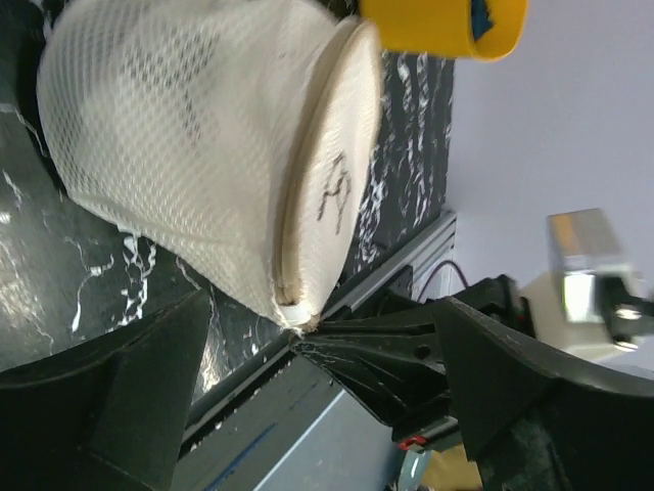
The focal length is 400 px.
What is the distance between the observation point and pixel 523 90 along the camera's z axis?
62.7 cm

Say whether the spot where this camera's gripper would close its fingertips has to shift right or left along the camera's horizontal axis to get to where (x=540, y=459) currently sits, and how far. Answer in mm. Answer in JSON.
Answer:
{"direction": "right", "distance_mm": 43}

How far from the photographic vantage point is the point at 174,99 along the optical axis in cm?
17.3

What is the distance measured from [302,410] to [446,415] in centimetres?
31.0

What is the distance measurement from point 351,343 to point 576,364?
153 millimetres

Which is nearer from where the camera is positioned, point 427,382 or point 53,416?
point 53,416

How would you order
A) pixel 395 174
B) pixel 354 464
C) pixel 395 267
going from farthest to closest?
pixel 354 464 > pixel 395 267 > pixel 395 174

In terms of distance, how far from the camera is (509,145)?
0.675 meters

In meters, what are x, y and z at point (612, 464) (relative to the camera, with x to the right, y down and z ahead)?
(0.043, 0.033, 0.060)

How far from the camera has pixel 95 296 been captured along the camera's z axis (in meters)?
0.251

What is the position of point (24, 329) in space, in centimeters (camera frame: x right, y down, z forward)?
(-17.2, 4.6, 22.3)

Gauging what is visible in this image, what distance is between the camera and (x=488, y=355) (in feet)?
0.326

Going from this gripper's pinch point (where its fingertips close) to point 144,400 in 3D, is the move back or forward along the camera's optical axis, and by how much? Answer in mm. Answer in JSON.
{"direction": "back", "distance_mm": 54}

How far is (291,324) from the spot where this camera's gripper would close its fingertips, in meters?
0.066

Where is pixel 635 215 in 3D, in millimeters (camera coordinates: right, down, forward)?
(478, -53, 614)

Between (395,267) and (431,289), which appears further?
(431,289)

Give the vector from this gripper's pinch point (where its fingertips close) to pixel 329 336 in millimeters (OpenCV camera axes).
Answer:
(3, 32, 86)

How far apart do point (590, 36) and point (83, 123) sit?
654 mm

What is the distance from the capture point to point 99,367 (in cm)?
7.7

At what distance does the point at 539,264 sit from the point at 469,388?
0.716m

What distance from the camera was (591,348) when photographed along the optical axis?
0.173 m

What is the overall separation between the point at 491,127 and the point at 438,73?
0.514ft

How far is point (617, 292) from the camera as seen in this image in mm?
158

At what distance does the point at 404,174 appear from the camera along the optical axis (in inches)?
22.35

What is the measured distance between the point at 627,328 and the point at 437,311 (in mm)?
86

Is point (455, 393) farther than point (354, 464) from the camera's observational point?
No

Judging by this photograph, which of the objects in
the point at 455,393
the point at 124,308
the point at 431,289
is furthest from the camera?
the point at 431,289
